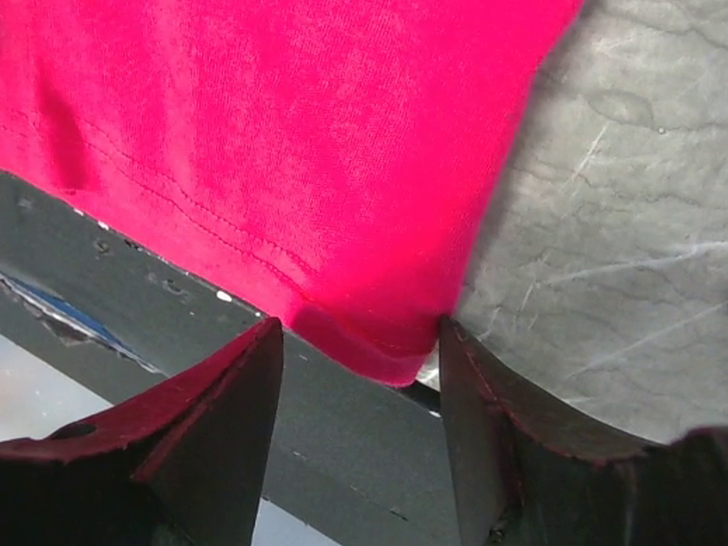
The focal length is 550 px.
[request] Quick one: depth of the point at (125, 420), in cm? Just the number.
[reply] 8.3
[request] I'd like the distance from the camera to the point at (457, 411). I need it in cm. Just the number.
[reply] 11.7
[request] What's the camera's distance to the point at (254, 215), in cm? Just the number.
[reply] 14.8
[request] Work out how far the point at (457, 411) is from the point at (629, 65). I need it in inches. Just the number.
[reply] 2.9
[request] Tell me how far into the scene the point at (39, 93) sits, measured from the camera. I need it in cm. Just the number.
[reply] 15.6
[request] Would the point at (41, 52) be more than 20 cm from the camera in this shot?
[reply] No
